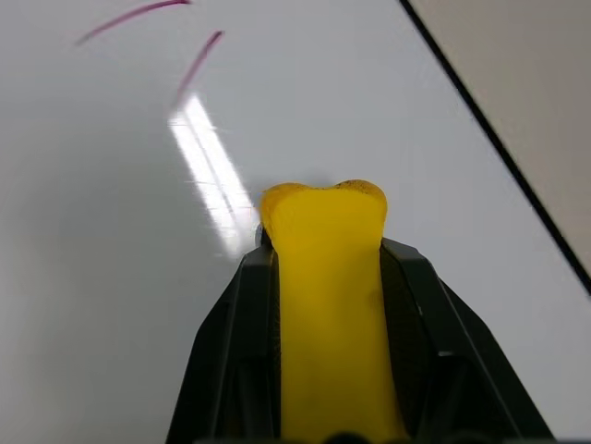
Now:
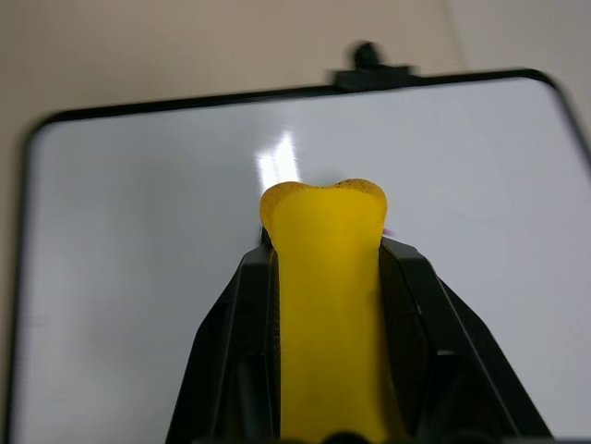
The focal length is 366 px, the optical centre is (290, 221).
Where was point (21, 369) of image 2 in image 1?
out of view
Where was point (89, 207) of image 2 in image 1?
out of view
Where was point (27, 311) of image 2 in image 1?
out of view
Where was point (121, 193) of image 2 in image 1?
out of view
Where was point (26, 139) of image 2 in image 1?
out of view
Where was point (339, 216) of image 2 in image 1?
moved
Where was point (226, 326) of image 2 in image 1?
on the gripper
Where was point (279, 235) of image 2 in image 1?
moved
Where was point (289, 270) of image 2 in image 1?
moved
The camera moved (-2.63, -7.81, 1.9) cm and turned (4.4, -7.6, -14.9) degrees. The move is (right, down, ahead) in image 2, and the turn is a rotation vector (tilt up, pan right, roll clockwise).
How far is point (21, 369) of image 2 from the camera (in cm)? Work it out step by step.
Match in image 1: out of view, so can't triangulate
Depth by eye ≈ 10.0 cm
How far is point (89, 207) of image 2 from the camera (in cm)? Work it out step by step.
Match in image 1: out of view, so can't triangulate
Depth by eye ≈ 11.5 cm
